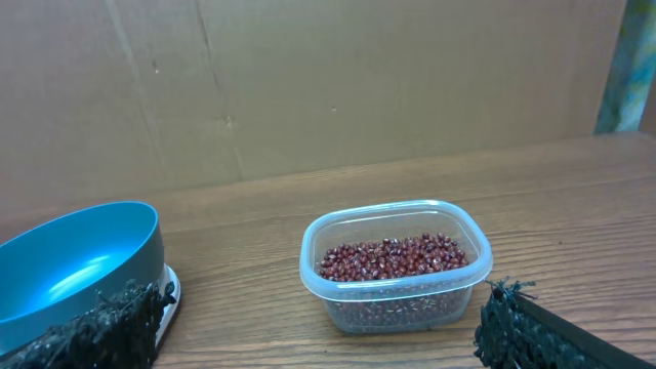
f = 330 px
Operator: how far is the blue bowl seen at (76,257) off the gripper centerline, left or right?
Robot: 27.7 centimeters to the left.
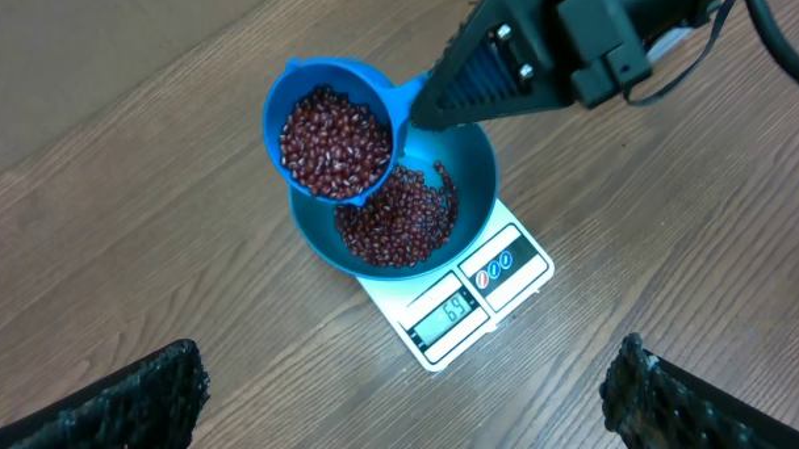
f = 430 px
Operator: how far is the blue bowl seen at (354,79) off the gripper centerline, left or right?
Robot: 3.4 centimeters to the left.
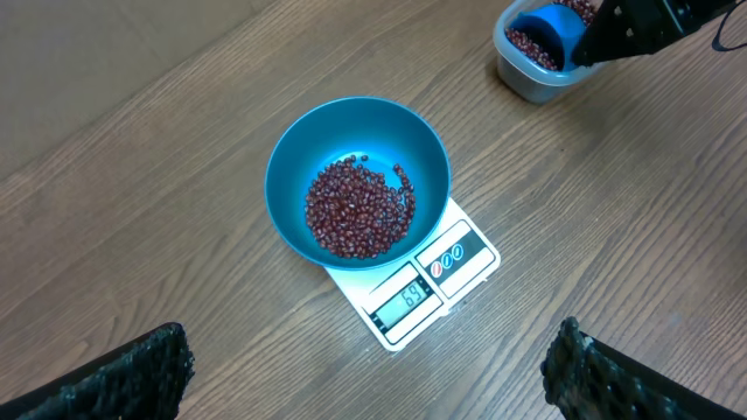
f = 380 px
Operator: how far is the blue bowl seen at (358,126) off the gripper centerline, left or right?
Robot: 1.7 centimeters to the left.
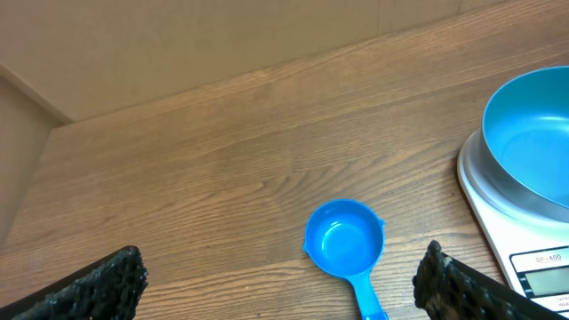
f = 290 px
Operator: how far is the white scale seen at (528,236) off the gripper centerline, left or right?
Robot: 25.3 centimeters to the right.
